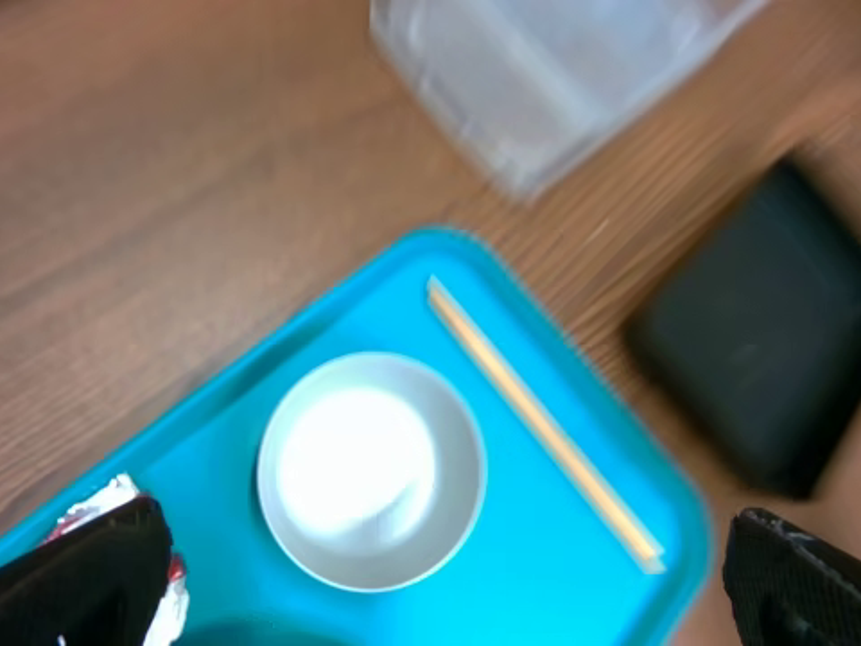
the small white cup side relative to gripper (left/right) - left
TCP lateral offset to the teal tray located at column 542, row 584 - right: 5.9 cm
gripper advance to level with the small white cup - 20.2 cm
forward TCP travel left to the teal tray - 18.8 cm
